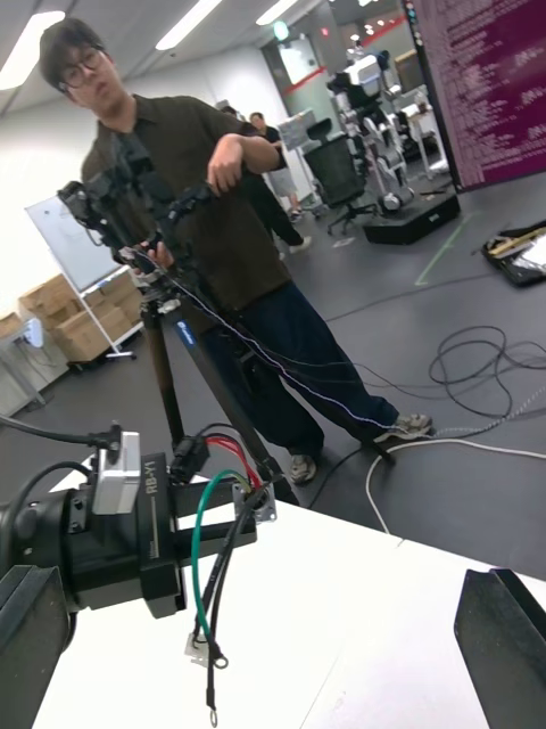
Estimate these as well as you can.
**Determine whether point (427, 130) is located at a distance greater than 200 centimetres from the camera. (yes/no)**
Yes

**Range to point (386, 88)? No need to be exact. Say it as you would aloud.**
Three hundred sixty-two centimetres

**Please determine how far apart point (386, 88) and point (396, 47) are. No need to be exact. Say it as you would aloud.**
Two hundred centimetres

